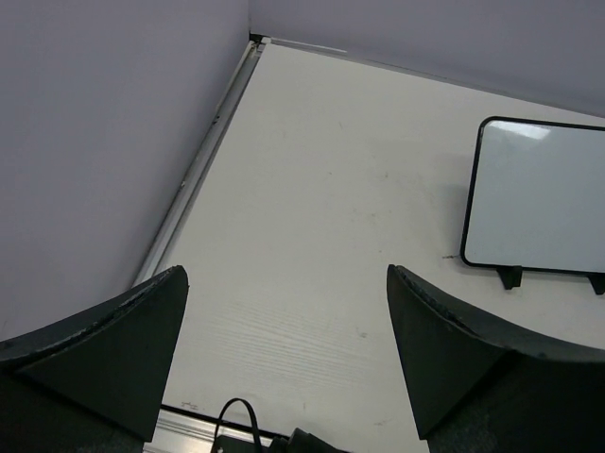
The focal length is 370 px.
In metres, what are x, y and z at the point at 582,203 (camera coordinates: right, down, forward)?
(0.398, -0.039, 0.518)

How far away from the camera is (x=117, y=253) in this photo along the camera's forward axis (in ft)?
1.575

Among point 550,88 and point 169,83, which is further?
point 550,88

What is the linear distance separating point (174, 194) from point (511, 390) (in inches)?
23.02

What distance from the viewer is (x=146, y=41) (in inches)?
16.90

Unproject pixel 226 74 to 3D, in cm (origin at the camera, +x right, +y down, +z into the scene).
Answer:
(-14.4, -30.5, 72.0)

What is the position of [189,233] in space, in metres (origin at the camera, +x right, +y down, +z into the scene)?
(-0.163, 0.004, 0.545)

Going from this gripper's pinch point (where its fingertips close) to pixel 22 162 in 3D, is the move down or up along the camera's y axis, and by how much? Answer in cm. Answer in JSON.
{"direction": "up", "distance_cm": 7.2}

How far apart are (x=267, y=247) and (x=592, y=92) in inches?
29.20

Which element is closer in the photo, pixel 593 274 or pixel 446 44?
pixel 593 274

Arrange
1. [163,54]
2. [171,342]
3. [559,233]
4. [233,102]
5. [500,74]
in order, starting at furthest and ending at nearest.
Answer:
[500,74] → [233,102] → [559,233] → [163,54] → [171,342]

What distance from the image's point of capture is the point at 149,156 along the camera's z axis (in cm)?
50.4

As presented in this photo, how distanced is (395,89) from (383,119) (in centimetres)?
9.4

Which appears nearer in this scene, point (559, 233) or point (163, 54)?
point (163, 54)

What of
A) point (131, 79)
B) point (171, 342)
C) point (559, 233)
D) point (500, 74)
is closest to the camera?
point (171, 342)

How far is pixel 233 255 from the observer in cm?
53.3

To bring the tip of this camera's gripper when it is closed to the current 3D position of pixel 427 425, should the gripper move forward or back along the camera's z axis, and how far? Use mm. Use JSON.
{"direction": "back", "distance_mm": 43}

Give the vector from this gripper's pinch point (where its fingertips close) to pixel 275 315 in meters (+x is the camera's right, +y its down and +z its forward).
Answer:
(-0.028, 0.096, 0.345)

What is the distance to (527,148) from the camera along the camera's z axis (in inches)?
19.52

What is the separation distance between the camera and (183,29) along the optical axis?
1.675 feet

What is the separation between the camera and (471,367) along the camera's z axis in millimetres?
80

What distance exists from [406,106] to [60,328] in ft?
2.400

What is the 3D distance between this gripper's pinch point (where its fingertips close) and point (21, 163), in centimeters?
27.4

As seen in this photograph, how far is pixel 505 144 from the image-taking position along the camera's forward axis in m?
0.495

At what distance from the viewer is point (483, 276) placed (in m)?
0.549

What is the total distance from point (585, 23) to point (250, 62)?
0.610 m

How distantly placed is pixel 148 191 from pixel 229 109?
0.811 ft
